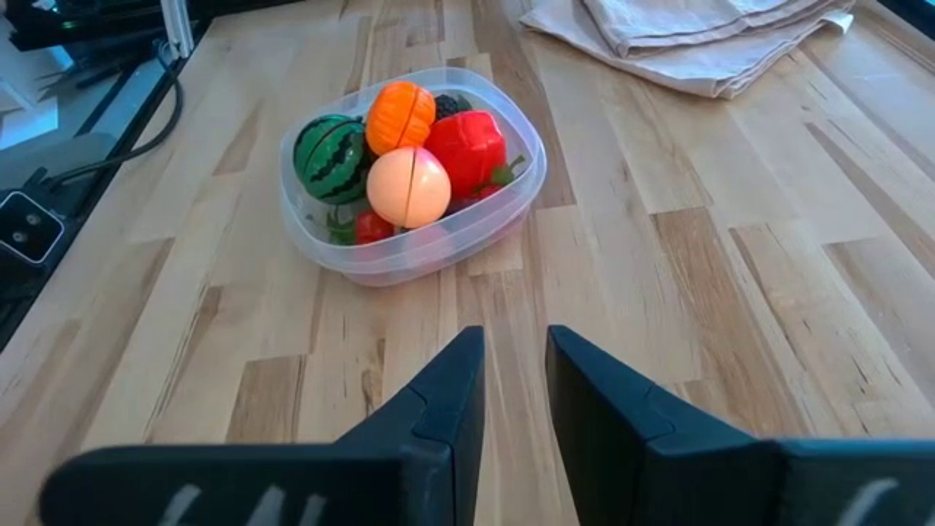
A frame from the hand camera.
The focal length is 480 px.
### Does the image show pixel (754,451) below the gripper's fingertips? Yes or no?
Yes

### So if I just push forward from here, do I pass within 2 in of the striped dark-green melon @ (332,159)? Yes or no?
No

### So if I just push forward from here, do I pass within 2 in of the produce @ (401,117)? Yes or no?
No

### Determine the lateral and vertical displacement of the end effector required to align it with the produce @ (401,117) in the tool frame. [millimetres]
Left: 58 mm, then up: 39 mm

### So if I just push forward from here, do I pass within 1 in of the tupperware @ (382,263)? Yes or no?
No

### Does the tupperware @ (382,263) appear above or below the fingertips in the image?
Above

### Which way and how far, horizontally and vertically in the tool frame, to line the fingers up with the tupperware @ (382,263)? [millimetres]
Left: 65 mm, then down: 37 mm

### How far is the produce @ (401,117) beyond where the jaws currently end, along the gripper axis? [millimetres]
207 mm

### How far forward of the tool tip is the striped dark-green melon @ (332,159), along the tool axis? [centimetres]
20.8 cm

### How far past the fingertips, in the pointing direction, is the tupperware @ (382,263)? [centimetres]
15.5 cm

